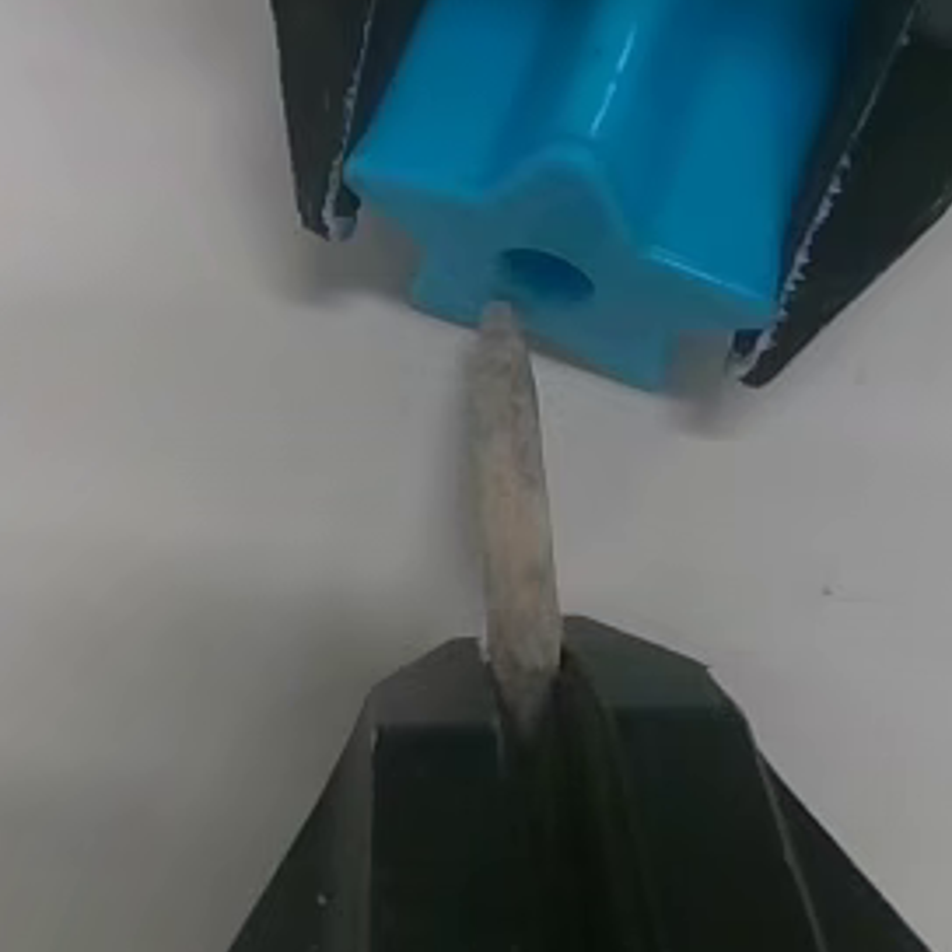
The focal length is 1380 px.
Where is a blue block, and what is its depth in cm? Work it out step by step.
Position in the image: (628, 134)
Edge pixels: (417, 18), (810, 157)
Size in the image = √((810 − 417)² + (157 − 18)²) = 417 px
Actual size ≈ 3.1 cm
Depth = focal length × actual size ÷ size in the image = 1380 × 3.1 ÷ 417 = 10.3 cm
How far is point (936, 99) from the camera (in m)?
0.09
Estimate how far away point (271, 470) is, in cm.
11.4
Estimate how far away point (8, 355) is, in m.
0.12
